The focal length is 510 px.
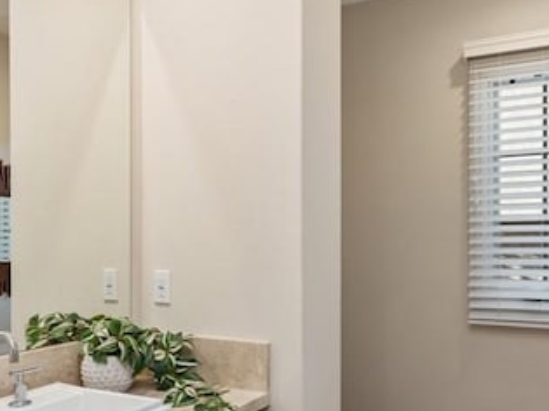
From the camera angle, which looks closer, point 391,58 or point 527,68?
point 527,68

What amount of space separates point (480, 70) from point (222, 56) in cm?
135

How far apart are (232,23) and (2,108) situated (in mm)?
721

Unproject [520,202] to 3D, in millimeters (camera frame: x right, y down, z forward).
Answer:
(1171, -17, 2259)

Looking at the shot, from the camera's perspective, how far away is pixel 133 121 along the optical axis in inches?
76.5

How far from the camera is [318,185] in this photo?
64.5 inches

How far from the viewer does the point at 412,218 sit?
2.57m

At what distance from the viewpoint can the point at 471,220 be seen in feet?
7.82

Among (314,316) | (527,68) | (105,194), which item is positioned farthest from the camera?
(527,68)

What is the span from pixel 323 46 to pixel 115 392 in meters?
1.26

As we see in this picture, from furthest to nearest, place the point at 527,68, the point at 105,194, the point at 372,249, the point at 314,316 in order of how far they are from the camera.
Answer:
the point at 372,249
the point at 527,68
the point at 105,194
the point at 314,316

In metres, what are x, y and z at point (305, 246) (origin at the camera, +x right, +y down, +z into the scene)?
(0.10, 0.13, 1.56)

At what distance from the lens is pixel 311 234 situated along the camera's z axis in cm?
159

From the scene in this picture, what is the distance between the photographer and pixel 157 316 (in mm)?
1854

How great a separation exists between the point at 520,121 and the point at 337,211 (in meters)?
1.18

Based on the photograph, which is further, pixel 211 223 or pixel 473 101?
pixel 473 101

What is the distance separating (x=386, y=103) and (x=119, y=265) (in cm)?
158

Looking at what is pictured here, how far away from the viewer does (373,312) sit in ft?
8.73

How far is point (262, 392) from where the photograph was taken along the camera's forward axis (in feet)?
5.11

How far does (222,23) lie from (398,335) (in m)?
1.71

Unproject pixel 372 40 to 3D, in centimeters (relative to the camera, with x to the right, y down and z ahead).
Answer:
(54, -88, 278)

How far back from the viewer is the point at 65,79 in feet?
6.07
